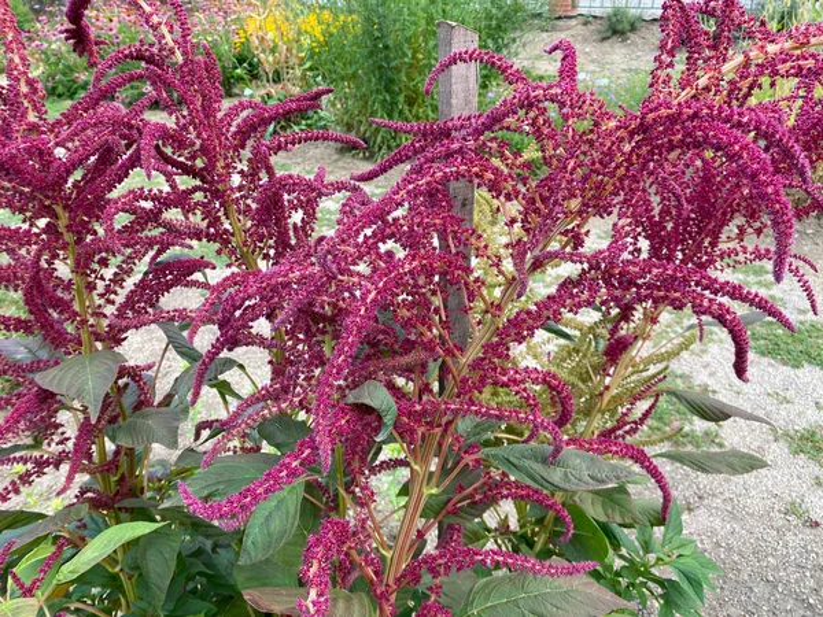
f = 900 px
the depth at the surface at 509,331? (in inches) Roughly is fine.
32

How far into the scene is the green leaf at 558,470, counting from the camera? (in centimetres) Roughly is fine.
83

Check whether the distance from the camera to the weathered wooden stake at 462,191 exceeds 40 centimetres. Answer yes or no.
yes

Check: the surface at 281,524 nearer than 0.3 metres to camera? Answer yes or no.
no

